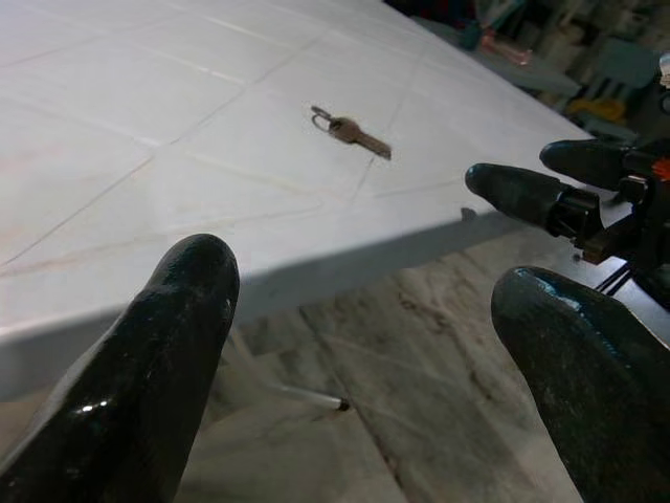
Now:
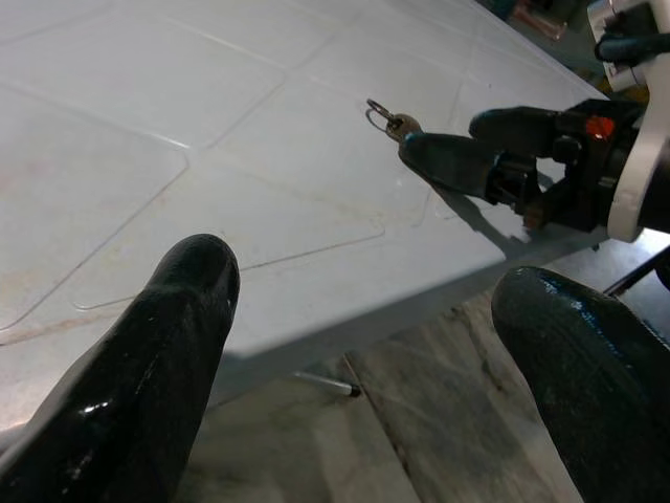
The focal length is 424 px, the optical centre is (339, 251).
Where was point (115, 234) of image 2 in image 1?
[90, 204]
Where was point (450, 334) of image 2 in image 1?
[437, 347]
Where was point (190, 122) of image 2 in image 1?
[156, 124]
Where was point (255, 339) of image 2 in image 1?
hidden
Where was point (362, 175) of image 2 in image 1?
[305, 163]
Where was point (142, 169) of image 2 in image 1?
[115, 158]
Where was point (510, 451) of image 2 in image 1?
[502, 459]
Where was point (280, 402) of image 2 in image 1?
[270, 419]
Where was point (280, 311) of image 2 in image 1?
hidden
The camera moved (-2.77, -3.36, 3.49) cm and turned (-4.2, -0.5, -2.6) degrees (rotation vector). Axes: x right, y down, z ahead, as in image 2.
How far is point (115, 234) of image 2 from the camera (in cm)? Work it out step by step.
In image 1: (90, 204)
Lens distortion: small
With the camera's turn undone = (90, 204) rotated by (4.2, 0.5, 2.6) degrees = (95, 161)
Disparity in y = 161 - 234 = -73 px
Pixels from centre = 161 - 251 = -90 px
Depth = (focal length · move down - pixels from centre · move ahead) / disparity = (424 · (-3.36) - (-90) · 3.49) / (-73) = (-1424.64 - (-314.1)) / (-73) = -1110.54 / (-73) = 15.2 cm
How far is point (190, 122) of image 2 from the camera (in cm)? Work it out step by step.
In image 1: (156, 124)
Lens distortion: small
With the camera's turn undone = (156, 124) rotated by (4.2, 0.5, 2.6) degrees = (162, 81)
Disparity in y = 81 - 122 = -41 px
Pixels from centre = 81 - 251 = -170 px
Depth = (focal length · move down - pixels from centre · move ahead) / disparity = (424 · (-3.36) - (-170) · 3.49) / (-41) = (-1424.64 - (-593.3)) / (-41) = -831.34 / (-41) = 20.3 cm
